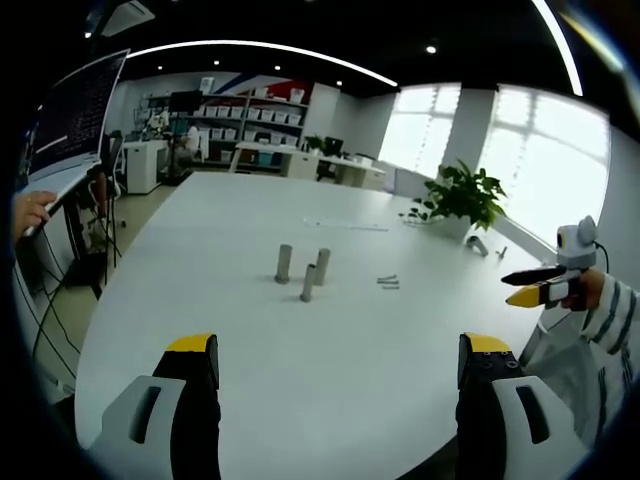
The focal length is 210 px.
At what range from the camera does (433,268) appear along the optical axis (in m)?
0.54

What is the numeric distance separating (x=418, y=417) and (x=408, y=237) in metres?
0.60

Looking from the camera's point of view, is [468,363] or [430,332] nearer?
[468,363]

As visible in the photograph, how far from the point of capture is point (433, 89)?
2.72 m

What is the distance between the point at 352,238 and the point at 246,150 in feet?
15.03

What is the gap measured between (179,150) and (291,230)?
366.7 centimetres

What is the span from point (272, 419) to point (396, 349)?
0.646ft

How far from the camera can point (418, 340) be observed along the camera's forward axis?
0.30 metres

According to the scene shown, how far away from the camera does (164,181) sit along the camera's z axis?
2.53 meters

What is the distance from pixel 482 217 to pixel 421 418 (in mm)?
869

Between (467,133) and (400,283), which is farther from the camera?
(467,133)

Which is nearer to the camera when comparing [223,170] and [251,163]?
[223,170]

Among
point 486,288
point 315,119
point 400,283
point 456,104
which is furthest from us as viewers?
point 315,119

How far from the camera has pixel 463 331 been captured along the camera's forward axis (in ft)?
1.09

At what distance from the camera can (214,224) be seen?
1.509 ft

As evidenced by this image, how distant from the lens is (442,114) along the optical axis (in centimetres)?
265.7

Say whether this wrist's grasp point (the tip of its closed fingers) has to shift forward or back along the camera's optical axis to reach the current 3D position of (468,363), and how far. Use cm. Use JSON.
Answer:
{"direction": "back", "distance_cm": 4.3}

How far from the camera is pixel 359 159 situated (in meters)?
3.68

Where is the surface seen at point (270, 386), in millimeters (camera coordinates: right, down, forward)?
(-70, 155, 188)

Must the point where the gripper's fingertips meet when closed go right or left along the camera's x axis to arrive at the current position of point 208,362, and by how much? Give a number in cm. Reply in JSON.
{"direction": "left", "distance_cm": 6.0}

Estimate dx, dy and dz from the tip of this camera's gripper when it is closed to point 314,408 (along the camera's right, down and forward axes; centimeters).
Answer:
(-2.5, 11.5, 6.1)

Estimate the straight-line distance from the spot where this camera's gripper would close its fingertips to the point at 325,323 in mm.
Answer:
189

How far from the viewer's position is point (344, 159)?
137.20 inches

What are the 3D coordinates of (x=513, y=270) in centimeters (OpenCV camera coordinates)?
(85.5, 12.2, 74.6)

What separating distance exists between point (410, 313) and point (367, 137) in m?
4.97

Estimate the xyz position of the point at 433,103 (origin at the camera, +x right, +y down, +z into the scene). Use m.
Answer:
(1.703, -2.441, 2.783)

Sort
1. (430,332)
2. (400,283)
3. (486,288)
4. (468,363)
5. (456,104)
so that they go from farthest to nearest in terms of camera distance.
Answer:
(456,104)
(486,288)
(400,283)
(430,332)
(468,363)
